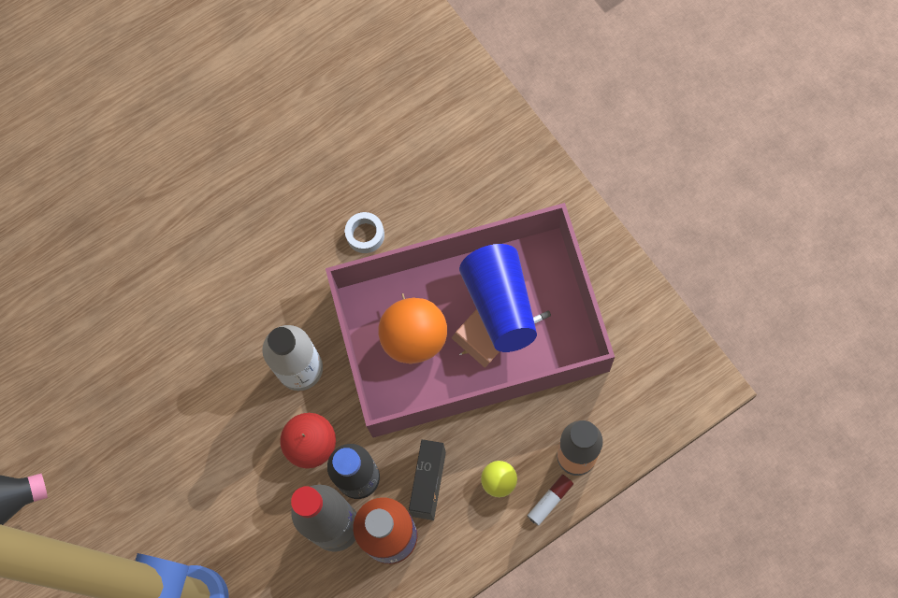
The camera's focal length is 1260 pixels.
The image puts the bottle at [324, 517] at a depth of 1.3 meters.
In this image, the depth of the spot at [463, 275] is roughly 1.5 meters.
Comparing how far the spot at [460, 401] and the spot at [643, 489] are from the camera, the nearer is the spot at [460, 401].
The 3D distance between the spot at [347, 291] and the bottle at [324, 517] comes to 0.3 meters.
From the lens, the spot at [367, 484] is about 1.4 meters away.
